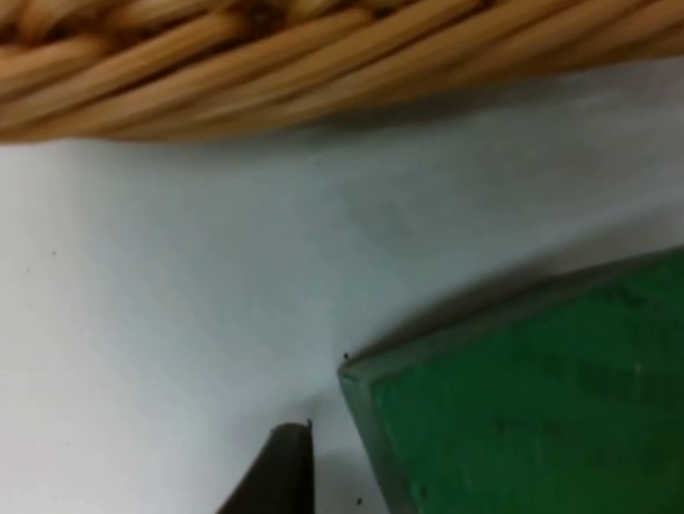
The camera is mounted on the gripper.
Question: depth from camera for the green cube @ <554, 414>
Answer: 8.5cm

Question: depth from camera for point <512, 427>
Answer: 8.4cm

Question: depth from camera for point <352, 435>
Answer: 12.9cm

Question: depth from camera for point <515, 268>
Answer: 13.7cm

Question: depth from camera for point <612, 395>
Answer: 8.6cm

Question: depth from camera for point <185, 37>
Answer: 6.8cm

